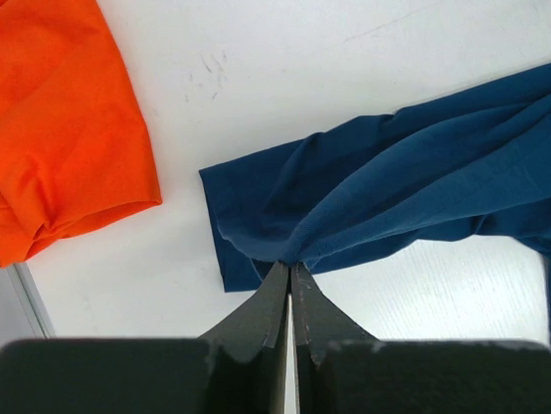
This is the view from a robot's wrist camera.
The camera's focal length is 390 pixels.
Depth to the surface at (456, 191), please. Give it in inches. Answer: about 13.5 inches
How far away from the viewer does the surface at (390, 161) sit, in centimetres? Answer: about 35.2 centimetres
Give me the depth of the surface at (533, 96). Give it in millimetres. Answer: about 371 millimetres
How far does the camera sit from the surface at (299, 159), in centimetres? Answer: about 39.1 centimetres
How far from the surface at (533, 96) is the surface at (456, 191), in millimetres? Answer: about 133 millimetres
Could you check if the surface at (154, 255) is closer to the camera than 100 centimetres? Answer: yes
